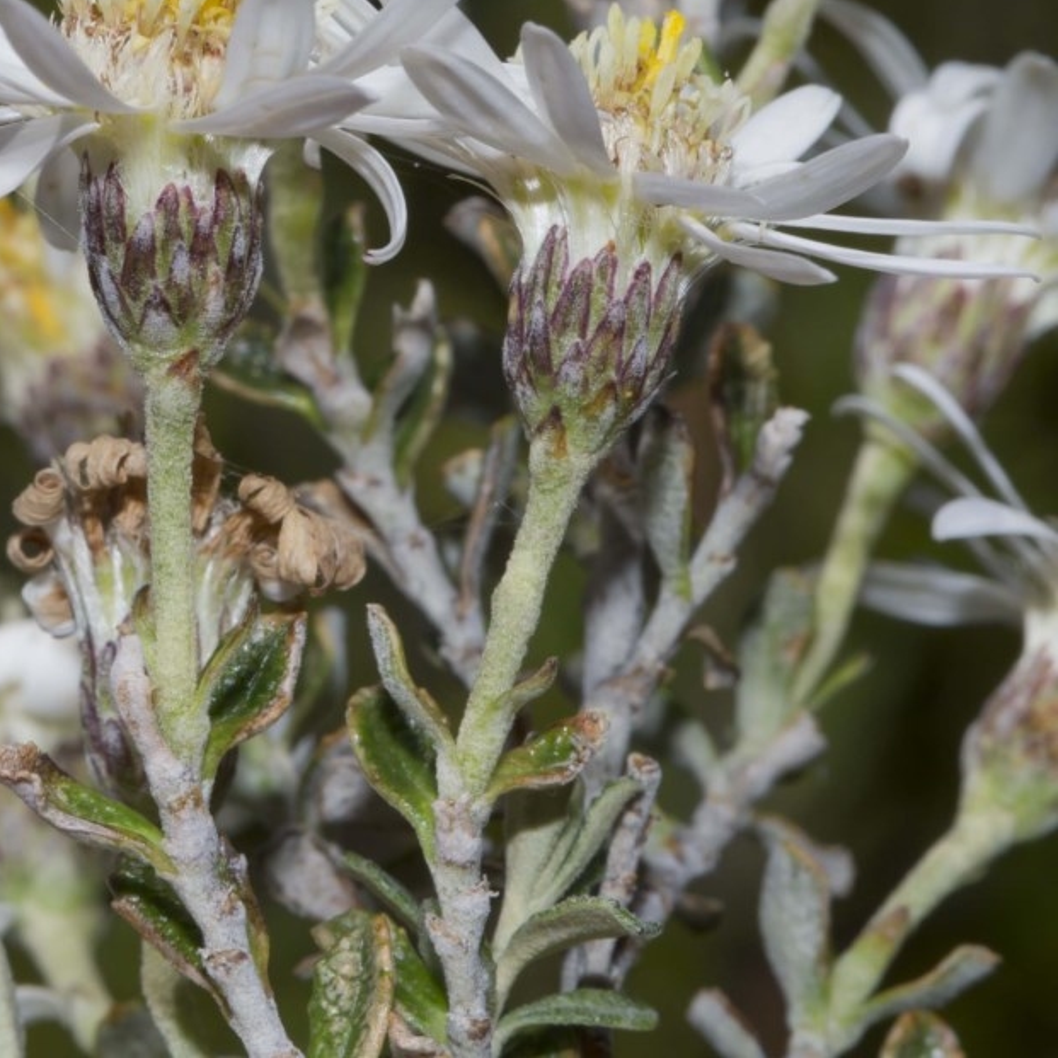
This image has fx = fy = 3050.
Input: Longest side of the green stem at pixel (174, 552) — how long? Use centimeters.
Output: That's around 1.2 cm.
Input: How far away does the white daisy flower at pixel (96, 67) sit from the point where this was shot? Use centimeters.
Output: About 9.4 cm.
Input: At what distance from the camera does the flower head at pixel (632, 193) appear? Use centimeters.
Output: It's about 9.4 cm away.
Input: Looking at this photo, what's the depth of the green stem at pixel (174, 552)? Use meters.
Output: Its depth is about 0.091 m.
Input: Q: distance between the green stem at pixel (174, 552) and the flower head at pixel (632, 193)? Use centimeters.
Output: Roughly 1.8 cm.
